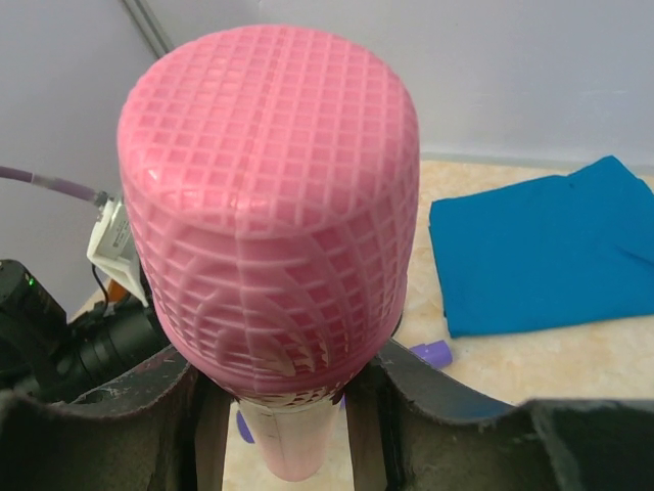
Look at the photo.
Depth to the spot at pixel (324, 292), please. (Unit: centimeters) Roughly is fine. ~6cm.
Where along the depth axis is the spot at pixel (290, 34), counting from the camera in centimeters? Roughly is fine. ~7cm.
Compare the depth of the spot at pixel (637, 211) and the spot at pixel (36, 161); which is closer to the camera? The spot at pixel (637, 211).
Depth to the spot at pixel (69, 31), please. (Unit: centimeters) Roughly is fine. ~69cm.
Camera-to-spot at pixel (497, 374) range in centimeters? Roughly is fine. ~45cm.
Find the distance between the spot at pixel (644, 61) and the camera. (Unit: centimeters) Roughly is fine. ~50cm.
